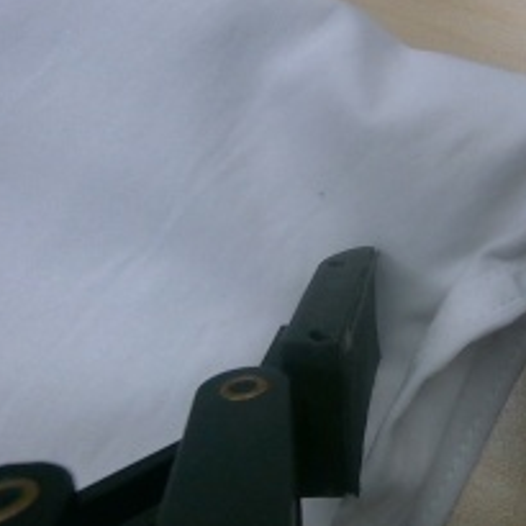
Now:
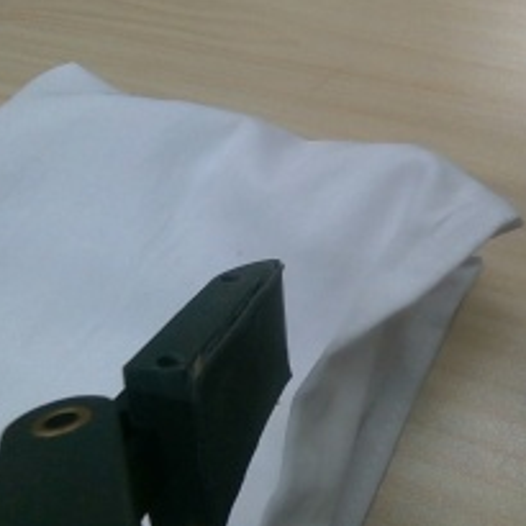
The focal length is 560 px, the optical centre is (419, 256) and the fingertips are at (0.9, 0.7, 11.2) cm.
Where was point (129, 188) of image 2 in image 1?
[179, 78]
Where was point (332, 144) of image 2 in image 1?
[446, 62]
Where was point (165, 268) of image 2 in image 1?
[224, 194]
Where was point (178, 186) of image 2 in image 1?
[246, 85]
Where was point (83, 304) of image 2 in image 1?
[111, 225]
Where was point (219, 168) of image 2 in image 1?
[303, 69]
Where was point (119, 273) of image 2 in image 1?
[161, 191]
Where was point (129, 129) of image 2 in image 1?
out of view
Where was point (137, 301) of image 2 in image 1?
[184, 232]
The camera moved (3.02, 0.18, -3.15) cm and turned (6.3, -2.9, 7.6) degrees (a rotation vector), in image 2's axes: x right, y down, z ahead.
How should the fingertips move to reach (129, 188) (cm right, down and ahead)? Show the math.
Match in image 1: (179, 78)
Lens distortion: small
Corrected for the turn = (179, 78) rotated by (-6.3, 2.9, -7.6) degrees = (201, 176)
Disparity in x = 201 - 129 = 72 px
Pixels from centre = 201 - 419 = -218 px
Depth = (focal length × move right - pixels from centre × move ahead) / disparity = (560 × 3.02 - (-218) × (-3.15)) / 72 = (1691.2 - 686.7) / 72 = 1004.5 / 72 = 14.0 cm
Right of the camera = (x - centre x) × depth / focal length = (129 - 419) × 14.0 / 560 = -7.2 cm
Down from the camera = (y - centre y) × depth / focal length = (188 - 256) × 14.0 / 560 = -1.7 cm
Offset = (right, down, depth) - fingertips = (-7.2, -1.7, 14.0) - (0.9, 0.7, 11.2) = (-8.1, -2.4, 2.8) cm
Between the fingers? no
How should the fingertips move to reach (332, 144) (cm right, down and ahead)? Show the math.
Match in image 1: (446, 62)
Lens distortion: small
Corrected for the turn = (446, 62) rotated by (-6.3, 2.9, -7.6) degrees = (452, 125)
Disparity in x = 452 - 332 = 120 px
Pixels from centre = 452 - 419 = 33 px
Depth = (focal length × move right - pixels from centre × move ahead) / disparity = (560 × 3.02 - 33 × (-3.15)) / 120 = (1691.2 - (-103.95)) / 120 = 1795.15 / 120 = 15.0 cm
Right of the camera = (x - centre x) × depth / focal length = (332 - 419) × 15.0 / 560 = -2.3 cm
Down from the camera = (y - centre y) × depth / focal length = (144 - 256) × 15.0 / 560 = -3.0 cm
Offset = (right, down, depth) - fingertips = (-2.3, -3.0, 15.0) - (0.9, 0.7, 11.2) = (-3.2, -3.7, 3.8) cm
Between the fingers? no
